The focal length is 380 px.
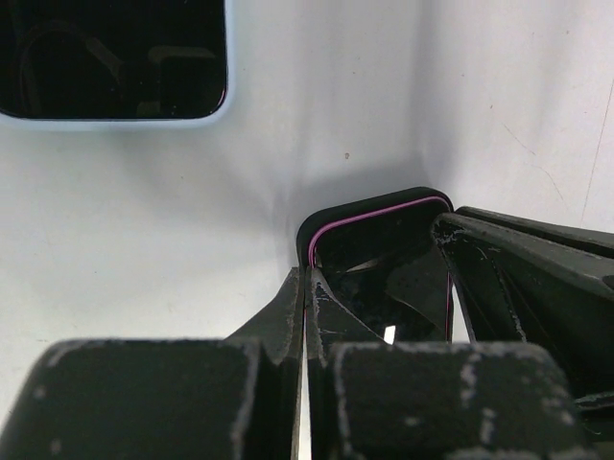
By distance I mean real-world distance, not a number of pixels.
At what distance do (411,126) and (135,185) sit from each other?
0.12m

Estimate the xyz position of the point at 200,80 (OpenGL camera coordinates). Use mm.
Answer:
(-36, 50, -123)

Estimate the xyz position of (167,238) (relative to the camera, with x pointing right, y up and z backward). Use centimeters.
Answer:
(-5.6, -0.2, -14.6)

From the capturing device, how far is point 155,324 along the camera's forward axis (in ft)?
0.51

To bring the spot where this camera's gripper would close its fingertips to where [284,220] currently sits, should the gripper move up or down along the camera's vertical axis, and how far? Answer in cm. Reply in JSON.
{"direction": "up", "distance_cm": 2.3}

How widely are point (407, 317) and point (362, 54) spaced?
0.11 metres

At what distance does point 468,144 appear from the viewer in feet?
0.59

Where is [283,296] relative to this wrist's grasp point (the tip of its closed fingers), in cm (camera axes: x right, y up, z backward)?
(-0.6, -0.1, 3.8)

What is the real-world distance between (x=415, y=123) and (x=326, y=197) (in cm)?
5.2

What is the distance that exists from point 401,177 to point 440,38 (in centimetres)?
6.0

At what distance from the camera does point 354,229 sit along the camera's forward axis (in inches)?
6.14

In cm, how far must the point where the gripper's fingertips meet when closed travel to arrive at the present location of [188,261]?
4.8

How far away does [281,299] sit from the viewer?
4.26 inches

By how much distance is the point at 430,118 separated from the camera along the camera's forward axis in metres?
0.17

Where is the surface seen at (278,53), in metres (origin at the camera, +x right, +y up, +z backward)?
(-0.012, 0.066, -0.137)

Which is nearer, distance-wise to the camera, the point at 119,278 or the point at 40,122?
the point at 40,122

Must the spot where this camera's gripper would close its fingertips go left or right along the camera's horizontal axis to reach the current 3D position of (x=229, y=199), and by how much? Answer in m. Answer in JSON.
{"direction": "left", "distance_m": 0.030}

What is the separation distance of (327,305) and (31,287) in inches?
4.33

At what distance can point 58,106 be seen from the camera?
11.4cm

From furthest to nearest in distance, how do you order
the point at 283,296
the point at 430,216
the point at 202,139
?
the point at 430,216 > the point at 202,139 > the point at 283,296

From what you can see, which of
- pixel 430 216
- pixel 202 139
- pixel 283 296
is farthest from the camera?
pixel 430 216

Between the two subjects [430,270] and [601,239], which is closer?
[601,239]

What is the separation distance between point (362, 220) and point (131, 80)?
0.10 m

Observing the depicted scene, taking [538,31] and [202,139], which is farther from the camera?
[538,31]

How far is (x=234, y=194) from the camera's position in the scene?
14.9 centimetres

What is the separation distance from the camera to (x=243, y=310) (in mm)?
168

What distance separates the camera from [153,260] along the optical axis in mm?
147
